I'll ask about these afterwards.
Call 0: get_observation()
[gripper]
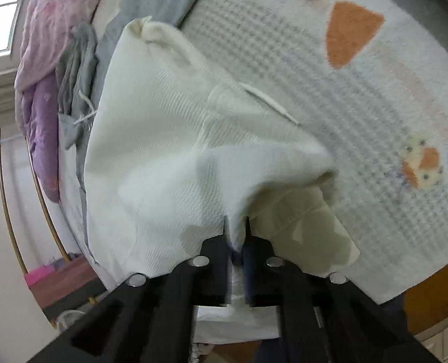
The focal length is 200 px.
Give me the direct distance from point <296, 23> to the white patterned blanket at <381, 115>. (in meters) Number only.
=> 0.09
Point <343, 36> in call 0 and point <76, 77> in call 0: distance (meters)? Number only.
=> 0.49
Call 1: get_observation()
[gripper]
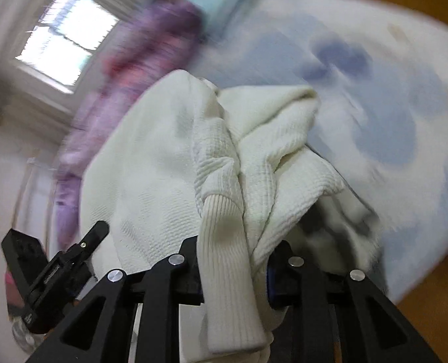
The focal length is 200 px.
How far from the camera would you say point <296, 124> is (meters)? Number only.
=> 0.11
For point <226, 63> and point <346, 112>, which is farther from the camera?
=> point <226, 63>
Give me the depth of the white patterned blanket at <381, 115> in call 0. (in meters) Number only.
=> 0.10
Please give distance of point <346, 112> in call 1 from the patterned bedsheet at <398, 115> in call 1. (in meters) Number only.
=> 0.09
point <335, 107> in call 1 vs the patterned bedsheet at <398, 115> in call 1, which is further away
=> point <335, 107> in call 1
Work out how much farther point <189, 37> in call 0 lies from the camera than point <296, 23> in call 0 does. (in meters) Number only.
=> 0.05
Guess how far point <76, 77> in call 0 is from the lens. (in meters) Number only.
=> 0.32
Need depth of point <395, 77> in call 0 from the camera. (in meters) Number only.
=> 0.08
